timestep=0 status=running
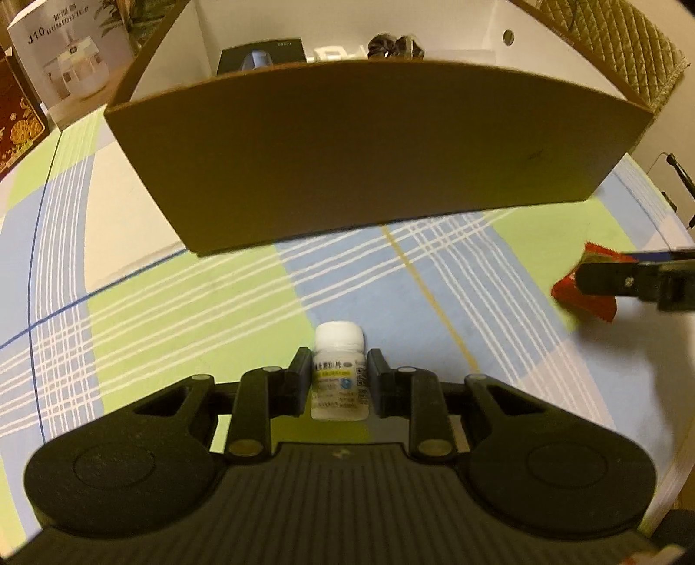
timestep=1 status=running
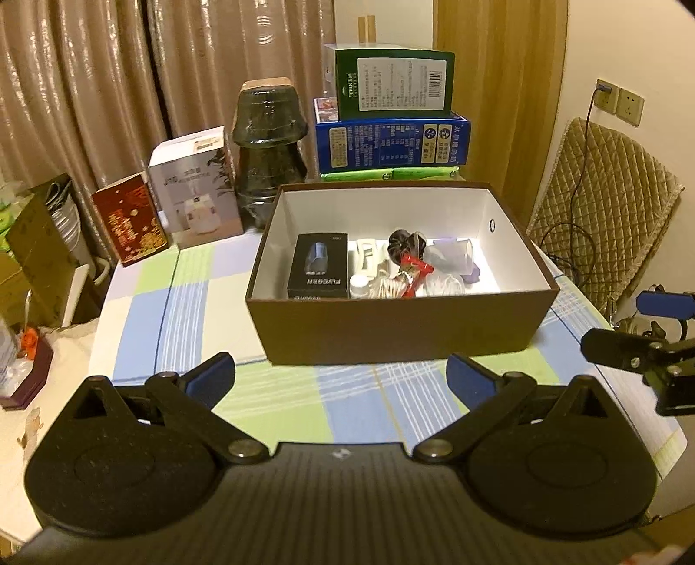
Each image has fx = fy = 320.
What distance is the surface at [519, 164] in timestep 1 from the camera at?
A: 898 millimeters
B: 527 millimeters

A

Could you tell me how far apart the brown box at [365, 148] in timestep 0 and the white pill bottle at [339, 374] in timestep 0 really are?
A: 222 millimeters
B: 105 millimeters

B

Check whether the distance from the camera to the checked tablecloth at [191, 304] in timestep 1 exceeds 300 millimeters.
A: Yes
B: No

A

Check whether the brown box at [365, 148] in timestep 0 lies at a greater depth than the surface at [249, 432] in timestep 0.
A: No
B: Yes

B

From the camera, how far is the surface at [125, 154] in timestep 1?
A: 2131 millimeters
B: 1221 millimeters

B

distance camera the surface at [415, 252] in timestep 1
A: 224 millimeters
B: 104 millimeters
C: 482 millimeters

C

